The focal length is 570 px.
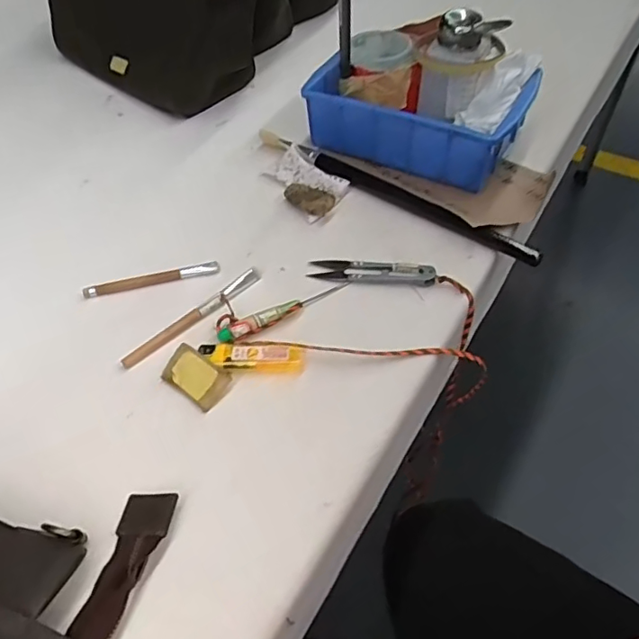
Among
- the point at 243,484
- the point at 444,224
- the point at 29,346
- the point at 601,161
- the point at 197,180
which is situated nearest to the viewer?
the point at 243,484

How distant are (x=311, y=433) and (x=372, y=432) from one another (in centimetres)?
4.3

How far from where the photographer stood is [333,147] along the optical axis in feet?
1.896

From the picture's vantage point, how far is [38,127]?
657mm

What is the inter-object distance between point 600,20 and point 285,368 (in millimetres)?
651

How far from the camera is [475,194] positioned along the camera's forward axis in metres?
0.528

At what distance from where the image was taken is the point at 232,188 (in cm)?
54.6

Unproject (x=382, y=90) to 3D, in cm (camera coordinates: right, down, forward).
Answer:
(6.0, -21.8, 54.7)

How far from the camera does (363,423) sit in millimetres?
402

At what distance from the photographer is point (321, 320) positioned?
0.441 meters

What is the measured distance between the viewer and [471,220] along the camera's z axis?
0.490 meters

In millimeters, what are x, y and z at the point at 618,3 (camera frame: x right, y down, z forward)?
(371, -392, 713)

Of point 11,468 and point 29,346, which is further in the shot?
point 29,346

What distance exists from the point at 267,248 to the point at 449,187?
0.180 meters

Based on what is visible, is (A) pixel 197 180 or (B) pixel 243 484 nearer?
(B) pixel 243 484

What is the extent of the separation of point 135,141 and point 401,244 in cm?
31.7

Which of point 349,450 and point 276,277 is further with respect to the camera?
point 276,277

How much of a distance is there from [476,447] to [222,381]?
1.674 metres

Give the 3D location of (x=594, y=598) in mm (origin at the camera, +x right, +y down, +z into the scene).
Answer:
(259, 263, 541)

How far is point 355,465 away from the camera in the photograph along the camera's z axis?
379 mm

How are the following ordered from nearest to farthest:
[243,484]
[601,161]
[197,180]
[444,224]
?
[243,484], [444,224], [197,180], [601,161]

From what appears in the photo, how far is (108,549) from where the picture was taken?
0.343 meters

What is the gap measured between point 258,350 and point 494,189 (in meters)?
0.272
